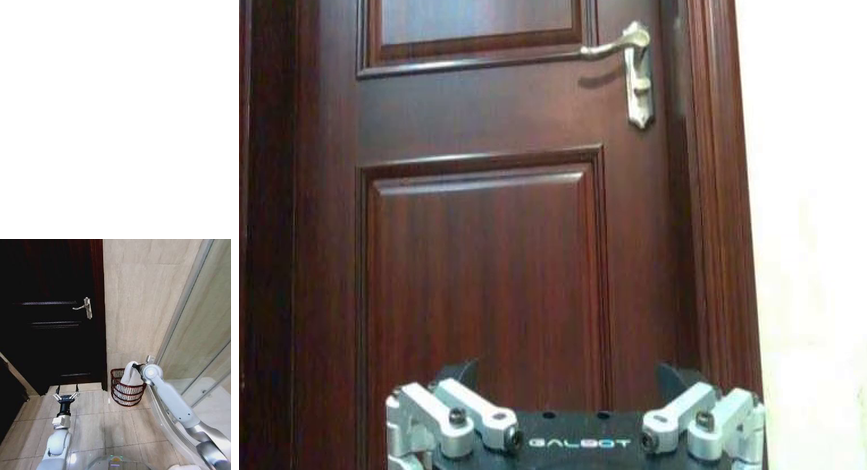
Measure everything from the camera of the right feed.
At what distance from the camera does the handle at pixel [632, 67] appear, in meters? Around 0.660 meters.
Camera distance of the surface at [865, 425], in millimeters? Around 496 millimeters.
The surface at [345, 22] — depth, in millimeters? Around 705 millimeters.
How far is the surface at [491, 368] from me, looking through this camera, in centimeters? Around 63.0 centimeters.
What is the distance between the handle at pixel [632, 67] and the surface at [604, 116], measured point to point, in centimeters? Around 8.1 centimeters.
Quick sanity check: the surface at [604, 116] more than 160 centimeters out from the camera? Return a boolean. False
